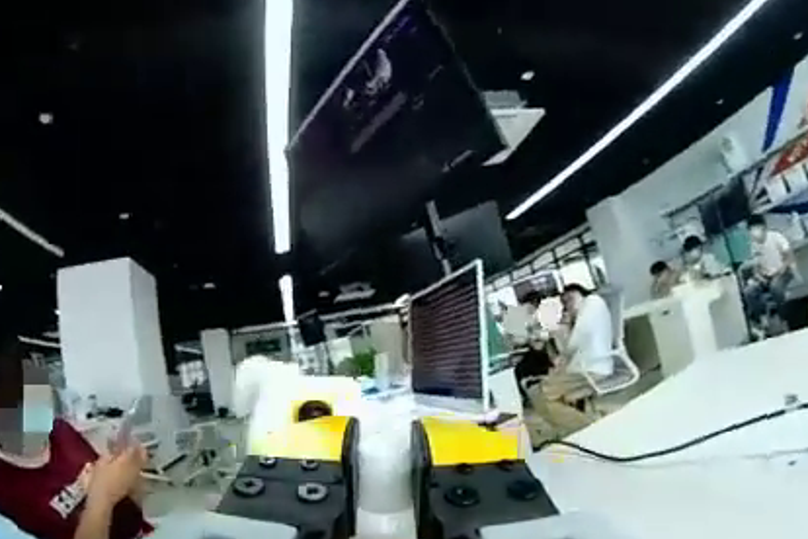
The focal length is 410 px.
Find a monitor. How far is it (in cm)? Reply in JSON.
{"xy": [449, 338], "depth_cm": 73.0}
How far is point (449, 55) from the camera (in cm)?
61.7
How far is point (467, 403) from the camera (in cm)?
62.1
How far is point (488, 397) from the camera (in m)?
0.59
